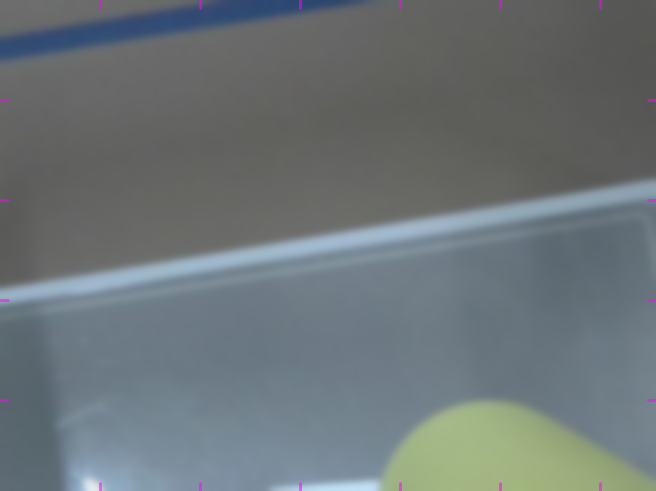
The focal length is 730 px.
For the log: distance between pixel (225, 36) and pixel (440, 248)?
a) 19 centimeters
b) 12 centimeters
b) 12 centimeters
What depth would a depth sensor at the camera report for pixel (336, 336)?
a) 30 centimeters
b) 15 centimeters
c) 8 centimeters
a) 30 centimeters
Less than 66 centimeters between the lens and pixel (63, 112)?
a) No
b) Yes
b) Yes
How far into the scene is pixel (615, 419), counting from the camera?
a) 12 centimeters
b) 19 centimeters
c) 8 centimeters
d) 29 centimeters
d) 29 centimeters
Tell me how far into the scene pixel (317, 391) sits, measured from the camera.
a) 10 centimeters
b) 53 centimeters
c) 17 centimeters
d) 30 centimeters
d) 30 centimeters
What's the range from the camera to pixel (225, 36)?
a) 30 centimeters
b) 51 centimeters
a) 30 centimeters
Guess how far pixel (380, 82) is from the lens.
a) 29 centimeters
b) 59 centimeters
a) 29 centimeters
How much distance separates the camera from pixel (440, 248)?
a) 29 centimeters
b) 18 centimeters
a) 29 centimeters
